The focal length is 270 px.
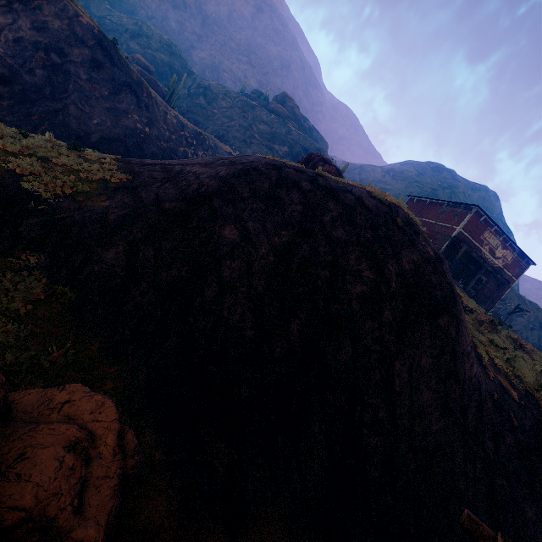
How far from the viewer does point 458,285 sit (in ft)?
69.5

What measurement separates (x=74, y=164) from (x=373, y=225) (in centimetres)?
1193

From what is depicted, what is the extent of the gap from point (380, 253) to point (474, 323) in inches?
378

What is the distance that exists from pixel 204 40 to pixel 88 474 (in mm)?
96004

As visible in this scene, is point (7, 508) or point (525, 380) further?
point (525, 380)

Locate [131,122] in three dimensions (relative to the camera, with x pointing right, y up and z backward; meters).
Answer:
(-12.36, 13.19, -24.05)

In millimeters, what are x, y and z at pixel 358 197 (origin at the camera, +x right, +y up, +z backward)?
(3674, 3071, -11359)

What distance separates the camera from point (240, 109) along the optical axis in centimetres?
4966

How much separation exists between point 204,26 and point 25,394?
98466 millimetres

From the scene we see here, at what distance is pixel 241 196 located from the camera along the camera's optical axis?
1127 centimetres

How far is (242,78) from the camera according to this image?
238 ft

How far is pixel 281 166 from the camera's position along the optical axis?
545 inches

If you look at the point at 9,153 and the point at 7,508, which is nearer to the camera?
the point at 7,508

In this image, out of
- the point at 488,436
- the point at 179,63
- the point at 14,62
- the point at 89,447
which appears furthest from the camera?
the point at 179,63

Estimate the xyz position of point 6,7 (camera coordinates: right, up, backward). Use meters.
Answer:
(-17.33, 17.28, -17.75)

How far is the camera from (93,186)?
1020 cm

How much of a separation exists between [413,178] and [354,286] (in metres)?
66.1

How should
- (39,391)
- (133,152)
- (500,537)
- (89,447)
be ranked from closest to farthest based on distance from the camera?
(500,537) < (89,447) < (39,391) < (133,152)

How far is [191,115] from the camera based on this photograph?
4828 cm

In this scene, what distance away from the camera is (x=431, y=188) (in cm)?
6003

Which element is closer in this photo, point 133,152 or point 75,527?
point 75,527

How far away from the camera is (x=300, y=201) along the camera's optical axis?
1123cm

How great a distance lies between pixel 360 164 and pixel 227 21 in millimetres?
57210
